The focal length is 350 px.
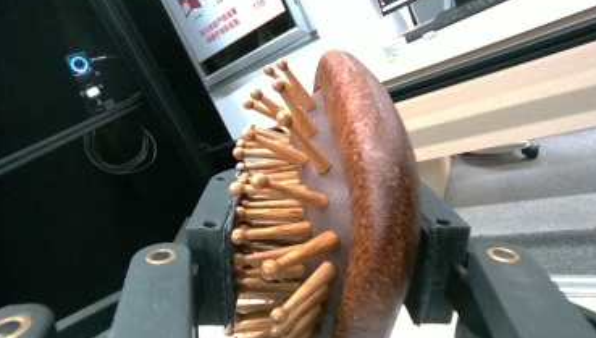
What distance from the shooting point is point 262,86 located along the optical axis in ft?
4.865

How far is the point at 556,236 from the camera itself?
119.2 centimetres

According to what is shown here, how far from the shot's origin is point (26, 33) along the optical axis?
1121 mm

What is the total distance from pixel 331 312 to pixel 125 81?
4.857ft

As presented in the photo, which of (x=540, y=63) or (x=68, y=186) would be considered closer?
(x=540, y=63)

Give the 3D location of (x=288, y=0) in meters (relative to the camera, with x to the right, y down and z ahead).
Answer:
(-0.035, -0.584, 1.225)

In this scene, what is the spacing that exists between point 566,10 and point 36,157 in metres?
1.540

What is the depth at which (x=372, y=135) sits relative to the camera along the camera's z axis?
0.073 m

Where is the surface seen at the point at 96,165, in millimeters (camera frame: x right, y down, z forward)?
(-754, -12, 1271)

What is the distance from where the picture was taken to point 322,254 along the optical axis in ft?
0.262

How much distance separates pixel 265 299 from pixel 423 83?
92.4 centimetres

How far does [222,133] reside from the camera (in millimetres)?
1437

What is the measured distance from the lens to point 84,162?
4.079ft

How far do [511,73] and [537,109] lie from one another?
0.146 meters

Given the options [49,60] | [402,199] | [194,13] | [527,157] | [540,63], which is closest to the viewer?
[402,199]

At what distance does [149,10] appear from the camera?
4.230 ft

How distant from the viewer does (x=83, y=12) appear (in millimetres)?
1249

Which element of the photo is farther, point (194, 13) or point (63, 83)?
point (194, 13)

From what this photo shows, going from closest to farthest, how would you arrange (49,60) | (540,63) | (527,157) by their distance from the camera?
1. (540,63)
2. (49,60)
3. (527,157)

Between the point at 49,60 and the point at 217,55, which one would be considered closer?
the point at 49,60

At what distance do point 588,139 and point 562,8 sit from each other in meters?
0.898

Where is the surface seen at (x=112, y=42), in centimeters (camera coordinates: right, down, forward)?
(-71.7, -48.6, 132.2)
